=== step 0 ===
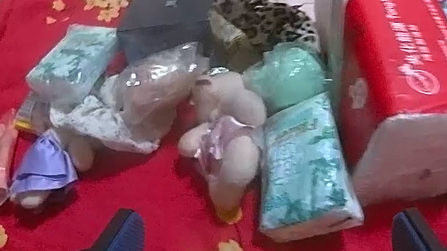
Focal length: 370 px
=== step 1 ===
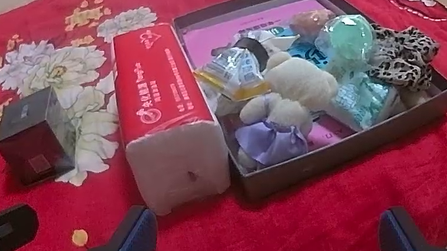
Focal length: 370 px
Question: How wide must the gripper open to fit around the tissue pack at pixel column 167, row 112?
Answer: About 0.069 m.

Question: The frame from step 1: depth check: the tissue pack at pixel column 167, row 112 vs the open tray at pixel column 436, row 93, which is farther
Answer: The open tray.

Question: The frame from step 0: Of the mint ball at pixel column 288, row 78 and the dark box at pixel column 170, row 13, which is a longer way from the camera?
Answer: The dark box.

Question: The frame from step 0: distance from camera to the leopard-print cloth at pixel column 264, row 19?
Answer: About 0.246 m.

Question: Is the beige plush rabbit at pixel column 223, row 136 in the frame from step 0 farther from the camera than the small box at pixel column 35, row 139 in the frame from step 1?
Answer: No.

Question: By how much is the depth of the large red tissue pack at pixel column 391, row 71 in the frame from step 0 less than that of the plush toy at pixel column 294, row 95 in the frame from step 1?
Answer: 0.121 m.

